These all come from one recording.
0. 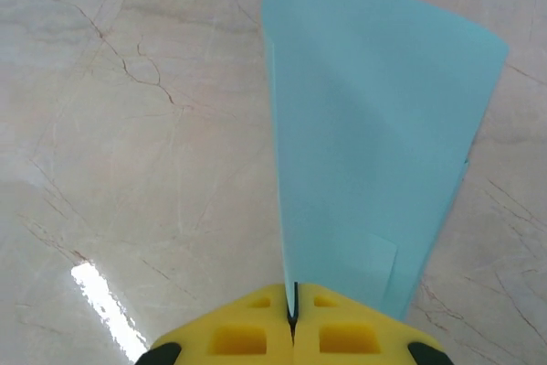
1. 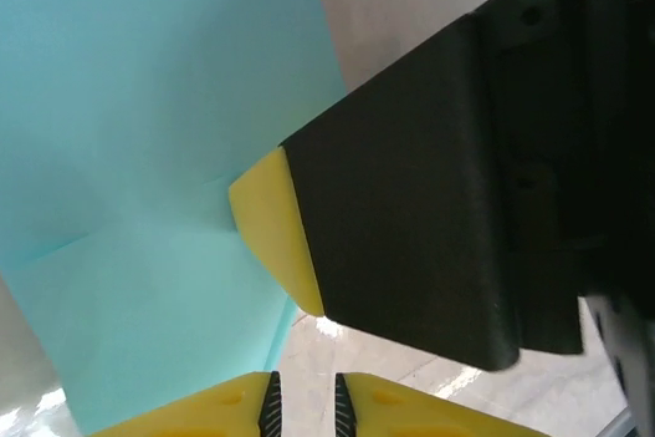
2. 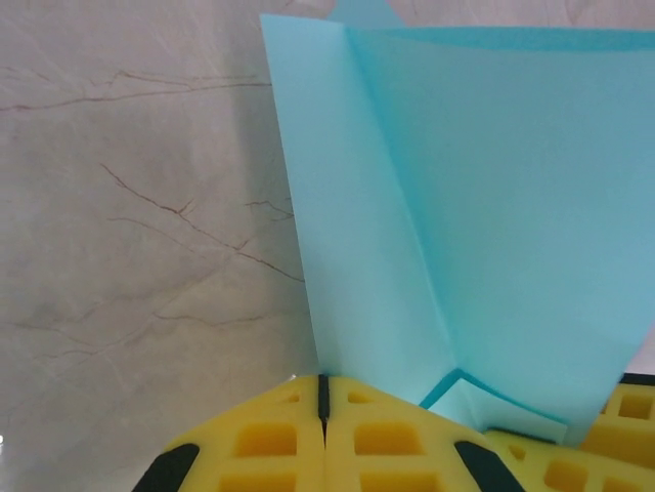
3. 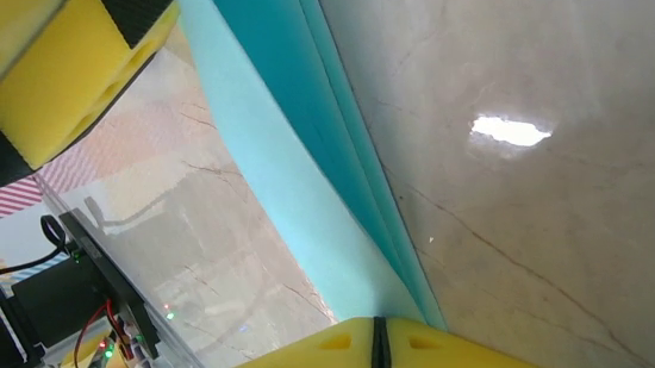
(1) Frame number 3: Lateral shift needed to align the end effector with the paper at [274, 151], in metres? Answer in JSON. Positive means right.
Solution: {"right_m": -0.020}
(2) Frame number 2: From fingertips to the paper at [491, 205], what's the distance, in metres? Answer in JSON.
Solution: {"estimate_m": 0.058}
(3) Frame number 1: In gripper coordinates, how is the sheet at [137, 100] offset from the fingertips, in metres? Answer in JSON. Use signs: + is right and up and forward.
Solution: {"right_m": -0.039, "up_m": 0.047, "forward_m": 0.043}
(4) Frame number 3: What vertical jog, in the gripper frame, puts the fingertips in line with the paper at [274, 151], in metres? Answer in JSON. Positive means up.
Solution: {"up_m": 0.036}
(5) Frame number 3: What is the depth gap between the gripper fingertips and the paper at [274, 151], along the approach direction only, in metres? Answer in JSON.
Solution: {"estimate_m": 0.012}
